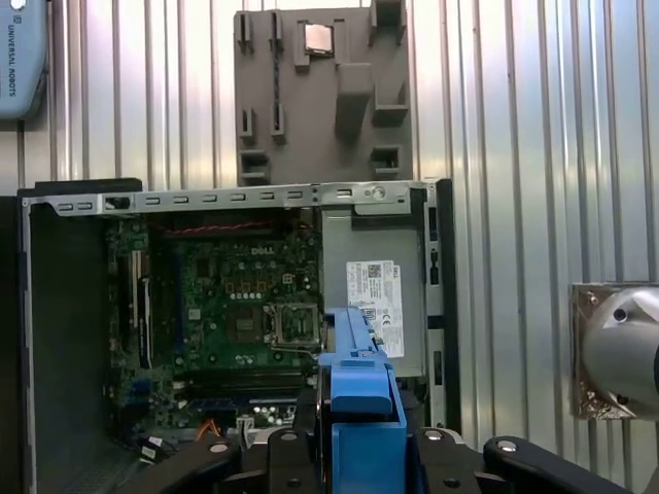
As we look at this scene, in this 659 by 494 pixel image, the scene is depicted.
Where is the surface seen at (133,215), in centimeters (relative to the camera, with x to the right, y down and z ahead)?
(-15.9, -3.1, 33.1)

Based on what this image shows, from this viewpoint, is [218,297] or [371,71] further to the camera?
[218,297]

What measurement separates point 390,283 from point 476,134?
0.265m

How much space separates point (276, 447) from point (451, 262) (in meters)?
0.236

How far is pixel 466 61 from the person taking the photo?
1.606 ft

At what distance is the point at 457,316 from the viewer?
312mm

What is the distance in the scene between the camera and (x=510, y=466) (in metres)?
0.105

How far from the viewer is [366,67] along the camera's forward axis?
0.341 meters

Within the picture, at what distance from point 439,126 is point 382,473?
1.457 ft

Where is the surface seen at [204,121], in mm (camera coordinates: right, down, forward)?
(-148, -157, 488)

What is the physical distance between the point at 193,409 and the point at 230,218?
251mm

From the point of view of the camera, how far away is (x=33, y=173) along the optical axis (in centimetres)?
49.2

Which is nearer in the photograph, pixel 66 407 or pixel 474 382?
pixel 66 407

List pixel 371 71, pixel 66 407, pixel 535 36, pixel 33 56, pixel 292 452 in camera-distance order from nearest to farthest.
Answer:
1. pixel 292 452
2. pixel 371 71
3. pixel 66 407
4. pixel 33 56
5. pixel 535 36

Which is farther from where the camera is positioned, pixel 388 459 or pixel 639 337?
pixel 639 337

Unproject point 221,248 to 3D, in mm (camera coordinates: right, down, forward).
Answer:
(-122, -5, 470)

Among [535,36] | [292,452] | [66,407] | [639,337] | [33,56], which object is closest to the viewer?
[292,452]

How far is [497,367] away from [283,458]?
44.4 centimetres

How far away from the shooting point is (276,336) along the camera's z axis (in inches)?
18.13

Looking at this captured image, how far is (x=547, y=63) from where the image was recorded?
48.9cm

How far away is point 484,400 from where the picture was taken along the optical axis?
481mm

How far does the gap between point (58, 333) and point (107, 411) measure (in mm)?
146

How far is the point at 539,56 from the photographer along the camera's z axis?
0.489 meters
